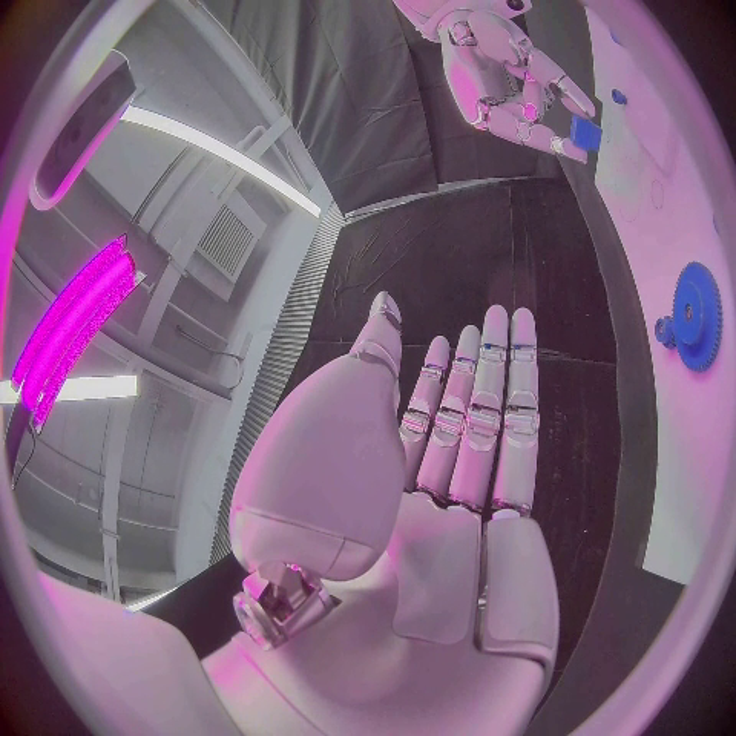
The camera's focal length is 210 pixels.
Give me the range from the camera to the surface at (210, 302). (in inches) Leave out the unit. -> 63.2
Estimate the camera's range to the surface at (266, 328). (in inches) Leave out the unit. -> 58.0
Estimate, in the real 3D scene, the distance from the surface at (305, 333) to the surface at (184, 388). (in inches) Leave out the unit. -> 44.0
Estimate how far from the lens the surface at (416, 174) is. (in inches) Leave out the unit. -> 38.5
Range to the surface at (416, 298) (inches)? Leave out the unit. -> 34.0
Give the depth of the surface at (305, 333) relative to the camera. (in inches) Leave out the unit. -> 46.5
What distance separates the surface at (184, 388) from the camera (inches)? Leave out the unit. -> 49.1
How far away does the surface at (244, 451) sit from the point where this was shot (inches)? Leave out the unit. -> 45.6
